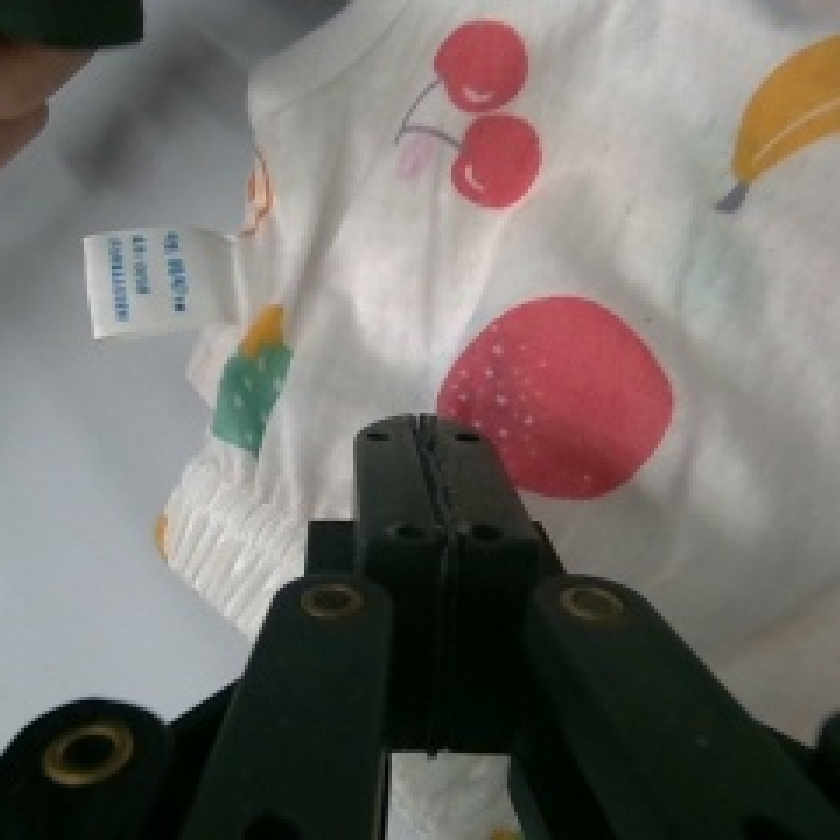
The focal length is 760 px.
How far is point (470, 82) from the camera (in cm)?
13.2
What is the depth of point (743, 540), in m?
0.111
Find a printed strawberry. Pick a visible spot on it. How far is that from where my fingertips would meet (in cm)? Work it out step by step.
Where the fingertips would meet: pixel (398, 464), depth ~ 11.2 cm
Printed strawberry: pixel (551, 393), depth ~ 12.5 cm
Ahead = object depth - fingertip depth = 12.5 - 11.2 = 1.3 cm
Right of the fingertips ~ 2.6 cm
Down from the fingertips ~ -1.1 cm
Straight-line distance = sqrt(ahead**2 + right**2 + down**2) = sqrt(1.3**2 + 2.6**2 + (-1.1)**2) = 3.1 cm
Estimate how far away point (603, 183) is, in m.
0.125
